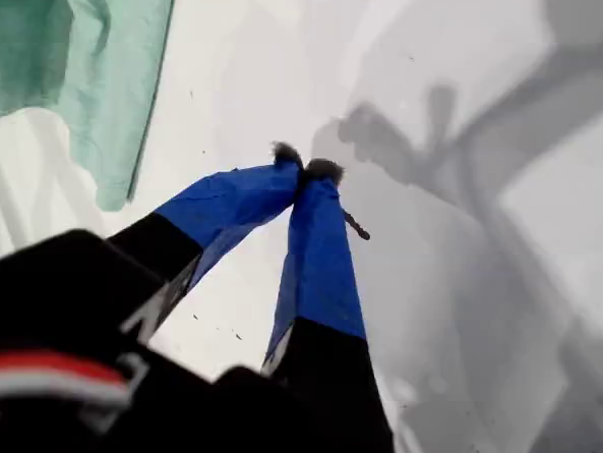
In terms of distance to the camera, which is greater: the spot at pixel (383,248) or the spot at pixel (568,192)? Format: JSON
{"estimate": "spot at pixel (383,248)"}
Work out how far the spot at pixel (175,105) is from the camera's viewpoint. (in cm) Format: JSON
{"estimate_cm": 24.4}
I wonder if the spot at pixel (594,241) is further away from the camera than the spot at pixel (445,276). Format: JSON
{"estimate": false}
